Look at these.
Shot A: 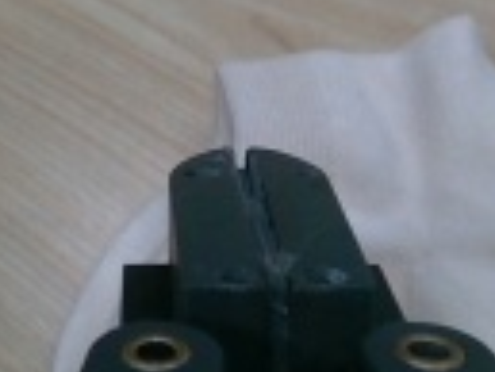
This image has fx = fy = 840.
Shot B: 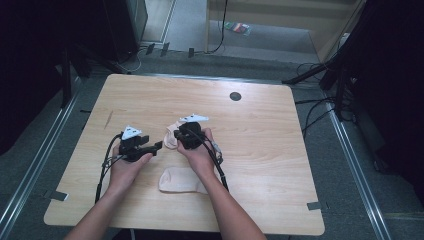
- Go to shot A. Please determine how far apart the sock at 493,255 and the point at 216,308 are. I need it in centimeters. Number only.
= 7.8
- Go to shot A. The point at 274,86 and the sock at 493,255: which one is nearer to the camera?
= sock at 493,255
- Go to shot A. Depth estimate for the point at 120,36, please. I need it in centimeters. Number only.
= 20.3
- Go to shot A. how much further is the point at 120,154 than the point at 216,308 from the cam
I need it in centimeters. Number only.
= 10.8
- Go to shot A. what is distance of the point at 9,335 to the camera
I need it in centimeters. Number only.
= 16.4
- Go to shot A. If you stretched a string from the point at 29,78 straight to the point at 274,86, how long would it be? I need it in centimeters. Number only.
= 7.0
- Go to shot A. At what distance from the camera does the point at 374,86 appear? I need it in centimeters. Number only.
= 16.1
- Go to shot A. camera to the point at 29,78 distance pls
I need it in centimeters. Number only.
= 20.0
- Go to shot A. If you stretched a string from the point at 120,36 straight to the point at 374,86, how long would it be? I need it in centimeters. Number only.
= 7.1
